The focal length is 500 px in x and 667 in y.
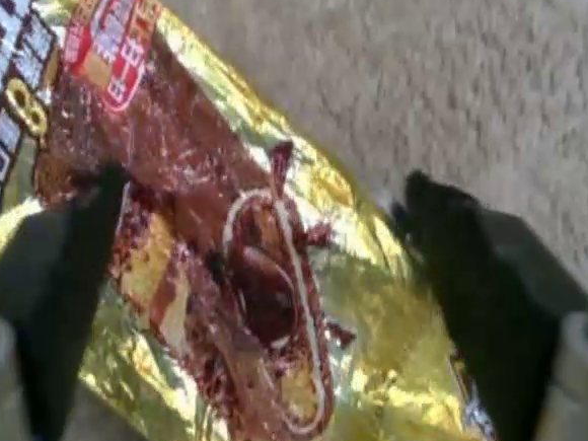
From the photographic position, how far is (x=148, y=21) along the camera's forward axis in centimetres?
11.4

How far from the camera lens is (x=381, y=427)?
0.389 feet

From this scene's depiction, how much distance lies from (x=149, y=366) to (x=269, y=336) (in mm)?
27

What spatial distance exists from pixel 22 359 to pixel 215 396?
0.047 metres

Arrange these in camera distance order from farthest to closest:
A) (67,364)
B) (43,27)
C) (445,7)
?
(445,7)
(43,27)
(67,364)

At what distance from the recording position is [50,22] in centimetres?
10.7

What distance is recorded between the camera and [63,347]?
0.084 metres

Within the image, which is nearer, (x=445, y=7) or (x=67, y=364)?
(x=67, y=364)

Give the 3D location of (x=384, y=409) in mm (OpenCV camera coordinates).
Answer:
(21, 33, 119)

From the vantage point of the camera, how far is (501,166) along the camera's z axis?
149 mm

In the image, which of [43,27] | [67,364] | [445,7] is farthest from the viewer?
[445,7]

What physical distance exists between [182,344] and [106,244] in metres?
0.024

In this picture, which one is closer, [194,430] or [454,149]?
[194,430]

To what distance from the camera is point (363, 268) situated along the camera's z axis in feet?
0.393

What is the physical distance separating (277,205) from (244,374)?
0.098 feet

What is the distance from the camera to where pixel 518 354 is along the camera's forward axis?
0.093 m

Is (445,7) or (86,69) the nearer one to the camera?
(86,69)

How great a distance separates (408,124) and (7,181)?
0.343 ft

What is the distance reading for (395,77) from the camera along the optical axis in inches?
5.56

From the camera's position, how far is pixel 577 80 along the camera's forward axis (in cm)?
15.5

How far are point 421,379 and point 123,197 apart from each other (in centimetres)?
7.6

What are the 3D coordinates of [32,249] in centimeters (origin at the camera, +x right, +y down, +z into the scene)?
(-4.7, 0.4, 8.4)

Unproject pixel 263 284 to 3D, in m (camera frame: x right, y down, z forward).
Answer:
(-0.007, 0.011, 0.113)
